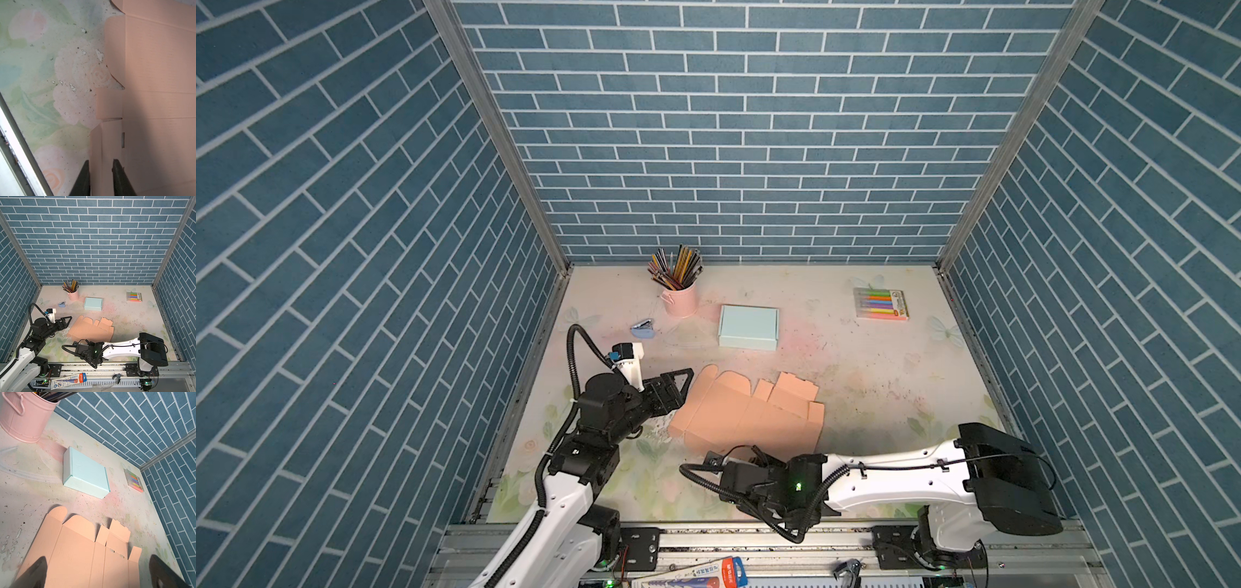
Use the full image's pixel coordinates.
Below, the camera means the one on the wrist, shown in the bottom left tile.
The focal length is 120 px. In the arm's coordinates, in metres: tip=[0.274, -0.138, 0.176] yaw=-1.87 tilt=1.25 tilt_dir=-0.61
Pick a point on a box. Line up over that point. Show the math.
Box: at (79, 550)
Going straight down, the gripper lands at: (25, 577)
Gap right in the picture ≈ 0.101 m
Gap up in the picture ≈ 0.053 m
Picture right, in the arm's axes = (cos(yaw), sin(yaw)) = (cos(-1.87), sin(-1.87)) = (-0.295, -0.956)
Picture up, in the arm's axes = (-sin(yaw), cos(yaw)) = (0.956, -0.295)
Move = gap right × picture right + gap up × picture up = 0.101 × (-0.295, -0.956) + 0.053 × (0.956, -0.295) = (0.021, -0.112) m
Goal = tip + move = (0.274, -0.138) + (0.021, -0.112) = (0.295, -0.250) m
Length of the move = √(0.021² + (-0.112)²) = 0.114 m
Lined up to begin with (within 0.02 m)? 0.114 ≥ 0.02, so no
